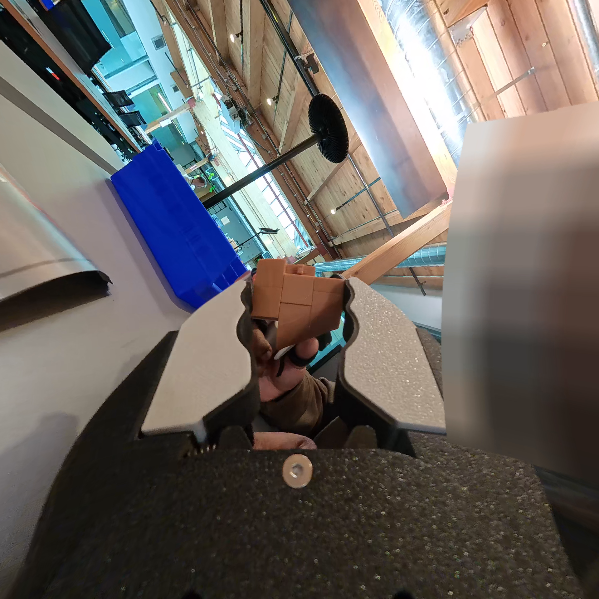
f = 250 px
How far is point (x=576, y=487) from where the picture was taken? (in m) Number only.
0.201

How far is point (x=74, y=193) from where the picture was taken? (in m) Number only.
0.260

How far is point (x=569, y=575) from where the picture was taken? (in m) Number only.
0.041

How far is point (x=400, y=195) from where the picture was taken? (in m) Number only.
2.268

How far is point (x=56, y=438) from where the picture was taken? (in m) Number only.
0.101

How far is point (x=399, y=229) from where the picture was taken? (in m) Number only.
3.913

